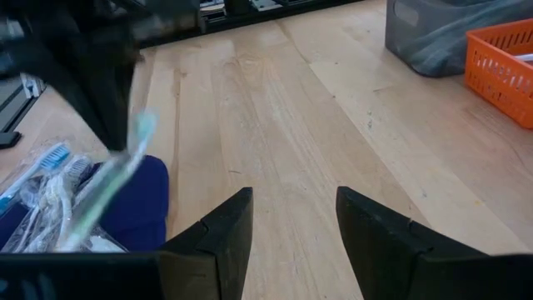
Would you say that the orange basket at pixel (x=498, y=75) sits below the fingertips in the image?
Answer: No
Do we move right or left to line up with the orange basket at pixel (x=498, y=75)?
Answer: Right
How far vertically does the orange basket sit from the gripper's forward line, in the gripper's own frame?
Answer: Up 34 mm
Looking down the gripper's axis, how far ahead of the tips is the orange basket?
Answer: Roughly 167 mm
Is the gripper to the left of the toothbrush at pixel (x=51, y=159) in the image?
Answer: No
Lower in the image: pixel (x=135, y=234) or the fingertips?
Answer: Pixel (x=135, y=234)
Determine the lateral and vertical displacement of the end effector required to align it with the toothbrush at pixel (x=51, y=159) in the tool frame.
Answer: Left 222 mm, down 43 mm
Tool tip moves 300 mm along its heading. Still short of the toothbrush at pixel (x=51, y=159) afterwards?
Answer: No
